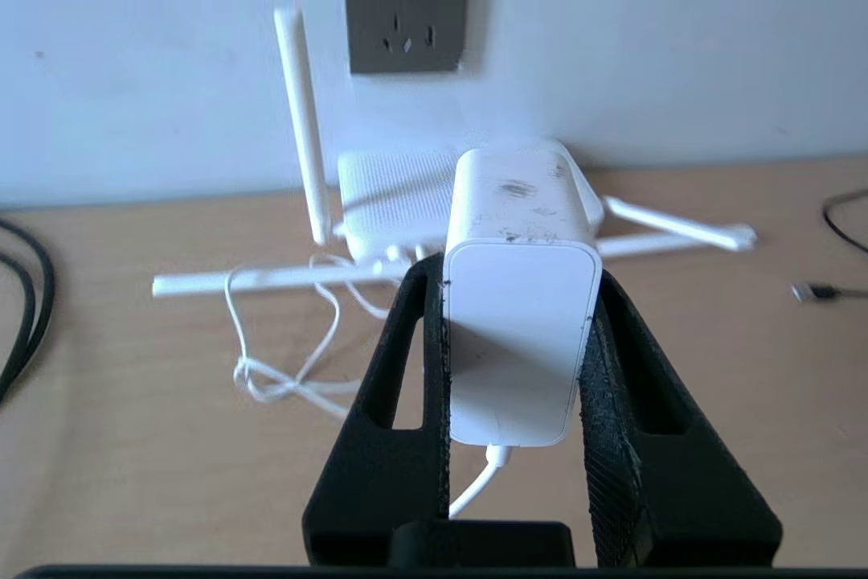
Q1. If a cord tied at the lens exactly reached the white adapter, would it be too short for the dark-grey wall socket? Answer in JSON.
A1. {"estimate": "yes"}

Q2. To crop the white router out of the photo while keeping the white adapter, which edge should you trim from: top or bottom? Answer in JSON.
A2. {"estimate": "top"}

